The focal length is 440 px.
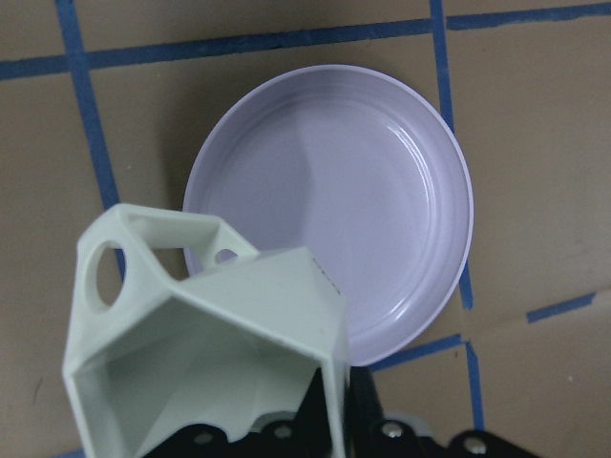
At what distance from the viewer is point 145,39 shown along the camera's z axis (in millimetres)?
264

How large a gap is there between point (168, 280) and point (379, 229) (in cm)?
18.6

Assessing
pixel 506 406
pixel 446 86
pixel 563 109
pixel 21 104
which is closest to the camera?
pixel 21 104

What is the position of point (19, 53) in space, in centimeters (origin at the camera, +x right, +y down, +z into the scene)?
(-16.5, -10.0, 25.0)

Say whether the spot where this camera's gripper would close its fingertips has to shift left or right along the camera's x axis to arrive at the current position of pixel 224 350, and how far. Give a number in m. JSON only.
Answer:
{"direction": "left", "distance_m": 0.048}

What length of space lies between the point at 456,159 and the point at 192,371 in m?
0.21

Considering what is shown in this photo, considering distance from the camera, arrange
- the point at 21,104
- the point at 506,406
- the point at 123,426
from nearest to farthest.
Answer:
the point at 123,426 → the point at 21,104 → the point at 506,406

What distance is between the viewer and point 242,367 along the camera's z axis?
18.5 cm

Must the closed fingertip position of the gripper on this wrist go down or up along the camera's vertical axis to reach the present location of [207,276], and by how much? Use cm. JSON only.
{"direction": "up", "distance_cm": 4.0}

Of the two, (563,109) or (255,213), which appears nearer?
(255,213)

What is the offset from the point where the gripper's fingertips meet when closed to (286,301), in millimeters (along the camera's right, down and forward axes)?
(-21, -29, 18)

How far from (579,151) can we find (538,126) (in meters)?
0.04

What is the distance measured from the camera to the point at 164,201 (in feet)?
0.92

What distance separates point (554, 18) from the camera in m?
0.32

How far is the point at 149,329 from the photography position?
164 mm

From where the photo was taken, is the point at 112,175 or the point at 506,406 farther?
the point at 506,406

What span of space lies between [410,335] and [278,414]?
0.688 feet

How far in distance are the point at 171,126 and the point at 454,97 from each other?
0.638 ft

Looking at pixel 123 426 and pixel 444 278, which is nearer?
pixel 123 426

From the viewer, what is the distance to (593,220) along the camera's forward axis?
1.154 feet

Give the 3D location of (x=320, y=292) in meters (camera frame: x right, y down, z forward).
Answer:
(0.006, 0.034, 0.232)

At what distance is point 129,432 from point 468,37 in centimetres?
31.0

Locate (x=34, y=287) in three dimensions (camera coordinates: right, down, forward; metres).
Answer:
(-0.169, 0.037, 0.271)

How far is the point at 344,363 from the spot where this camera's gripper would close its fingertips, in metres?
0.009

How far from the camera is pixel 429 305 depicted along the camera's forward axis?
0.32m

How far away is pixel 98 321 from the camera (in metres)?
0.16

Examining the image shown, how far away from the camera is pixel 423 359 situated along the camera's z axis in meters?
0.34
